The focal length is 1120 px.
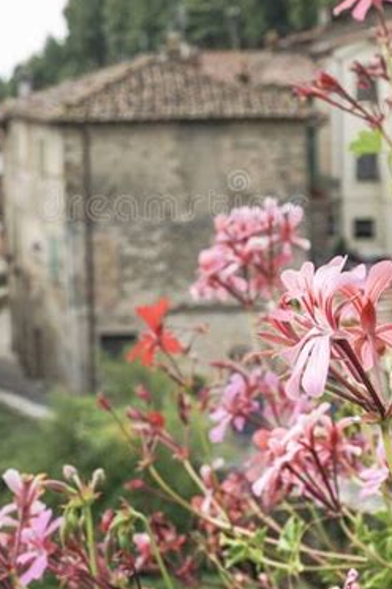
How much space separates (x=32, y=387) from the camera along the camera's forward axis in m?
21.6

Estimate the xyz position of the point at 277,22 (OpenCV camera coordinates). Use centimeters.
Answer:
(401, -1334, 5403)

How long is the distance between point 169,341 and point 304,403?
0.37m

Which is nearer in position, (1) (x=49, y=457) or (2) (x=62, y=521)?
(2) (x=62, y=521)

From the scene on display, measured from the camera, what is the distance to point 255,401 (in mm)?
3082

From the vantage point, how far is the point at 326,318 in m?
1.45

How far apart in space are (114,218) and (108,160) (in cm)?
98

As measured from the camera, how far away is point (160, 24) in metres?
43.9

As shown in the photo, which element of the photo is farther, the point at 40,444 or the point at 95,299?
the point at 95,299

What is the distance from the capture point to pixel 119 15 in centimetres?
3442

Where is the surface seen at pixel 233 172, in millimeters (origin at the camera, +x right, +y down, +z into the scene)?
(622, -2033, 18575)

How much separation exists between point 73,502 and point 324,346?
0.96 meters

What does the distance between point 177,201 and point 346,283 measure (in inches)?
677

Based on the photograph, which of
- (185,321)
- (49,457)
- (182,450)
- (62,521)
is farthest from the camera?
(185,321)

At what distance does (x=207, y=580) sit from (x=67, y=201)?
48.3 ft

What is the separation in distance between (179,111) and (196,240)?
2180mm

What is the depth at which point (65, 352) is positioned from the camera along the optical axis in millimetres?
20016

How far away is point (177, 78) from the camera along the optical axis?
63.2 ft

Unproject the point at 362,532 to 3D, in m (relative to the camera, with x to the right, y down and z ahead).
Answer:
(0.40, 0.56, 2.72)

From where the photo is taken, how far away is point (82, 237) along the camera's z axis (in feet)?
61.1

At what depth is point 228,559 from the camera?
2650 millimetres

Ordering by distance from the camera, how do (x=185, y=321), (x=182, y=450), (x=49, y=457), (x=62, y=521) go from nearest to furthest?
(x=62, y=521)
(x=182, y=450)
(x=49, y=457)
(x=185, y=321)

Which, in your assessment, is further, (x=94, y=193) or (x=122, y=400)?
(x=94, y=193)
